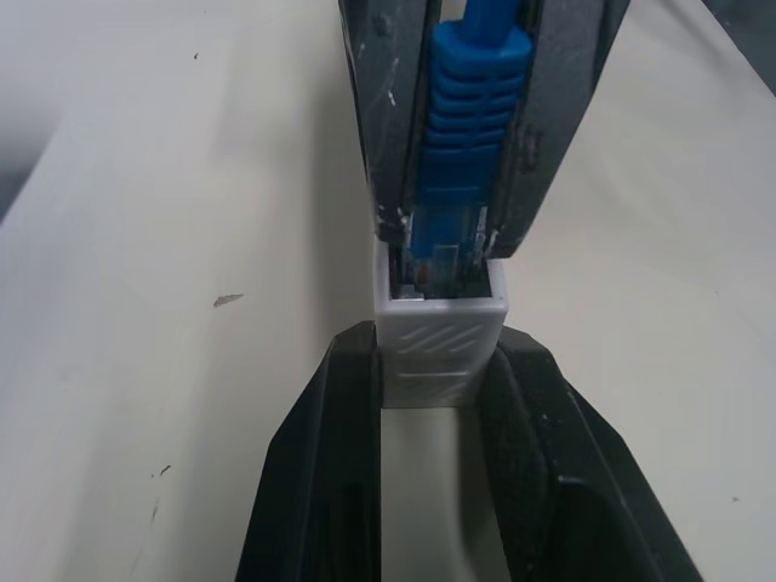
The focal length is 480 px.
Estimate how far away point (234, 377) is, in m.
0.098
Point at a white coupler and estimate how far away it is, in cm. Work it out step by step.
Position in the image: (439, 332)
Edges: (376, 326), (502, 326)
Span in pixels = 502 − 376 = 126 px
Actual span ≈ 1.9 cm
Distance from the camera = focal length × actual span / span in pixels = 480 × 1.9 / 126 = 7.2 cm
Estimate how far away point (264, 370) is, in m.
0.099
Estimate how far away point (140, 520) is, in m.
0.083
